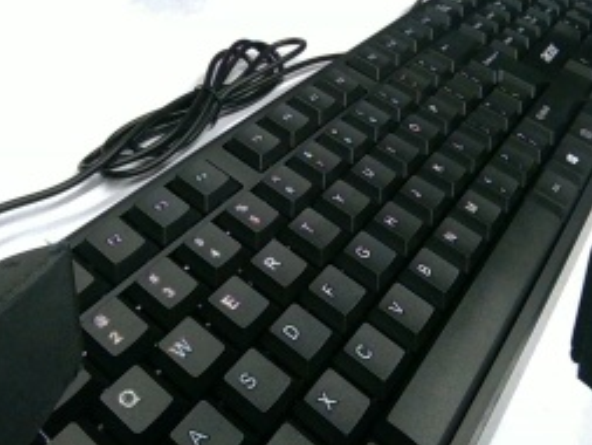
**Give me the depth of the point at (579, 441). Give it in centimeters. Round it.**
15

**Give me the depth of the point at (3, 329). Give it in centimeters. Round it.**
7

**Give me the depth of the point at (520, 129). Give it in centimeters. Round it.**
23

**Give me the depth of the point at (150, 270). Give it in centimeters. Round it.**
15

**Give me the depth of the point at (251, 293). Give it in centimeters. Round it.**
15

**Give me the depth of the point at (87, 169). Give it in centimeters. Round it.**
18

